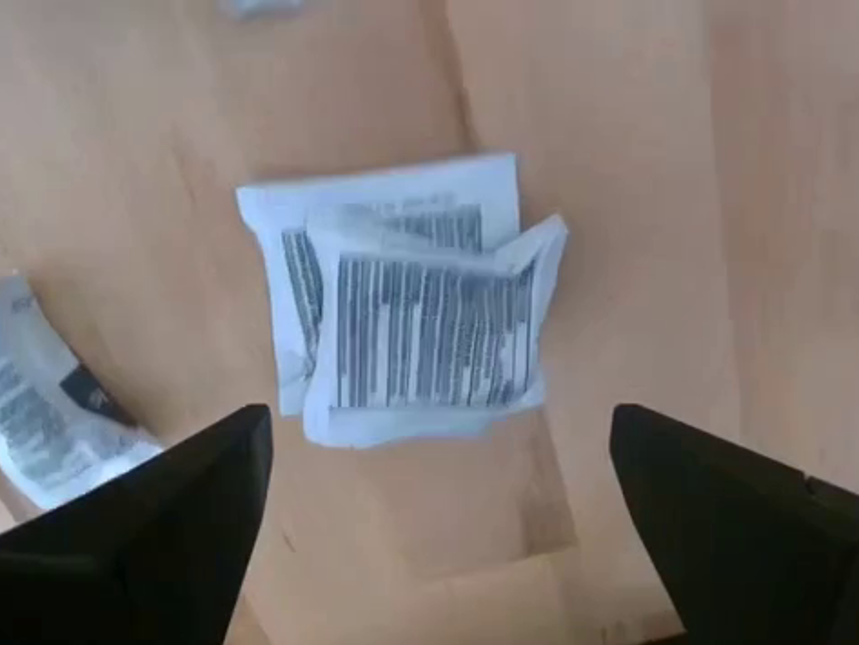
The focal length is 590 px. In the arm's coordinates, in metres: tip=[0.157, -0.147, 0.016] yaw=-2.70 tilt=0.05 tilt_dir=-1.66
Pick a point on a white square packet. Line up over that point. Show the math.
White square packet: at (433, 309)
Where the gripper would land: (436, 378)
Error right in the image ≈ -0.001 m
Error up in the image ≈ 0.017 m
Image right, in the arm's axes = (cos(yaw), sin(yaw)) = (cos(-2.70), sin(-2.70)) = (-0.904, -0.427)
Image up, in the arm's axes = (-sin(yaw), cos(yaw)) = (0.427, -0.904)
Move = error right × image right + error up × image up = -0.001 × (-0.904, -0.427) + 0.017 × (0.427, -0.904) = (0.008, -0.015) m
New position = tip + move = (0.157, -0.147) + (0.008, -0.015) = (0.165, -0.162) m
Distance to move = √(0.008² + (-0.015)²) = 0.017 m
Lined up before the move (within 0.02 m)? 0.017 < 0.02, so yes
